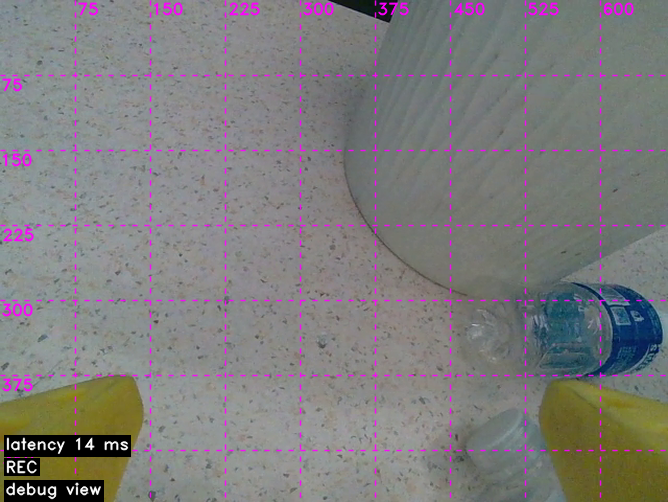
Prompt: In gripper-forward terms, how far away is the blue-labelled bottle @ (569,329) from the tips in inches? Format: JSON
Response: {"answer_in": 5.3}

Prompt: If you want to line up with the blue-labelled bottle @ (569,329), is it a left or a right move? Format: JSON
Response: {"answer": "right"}

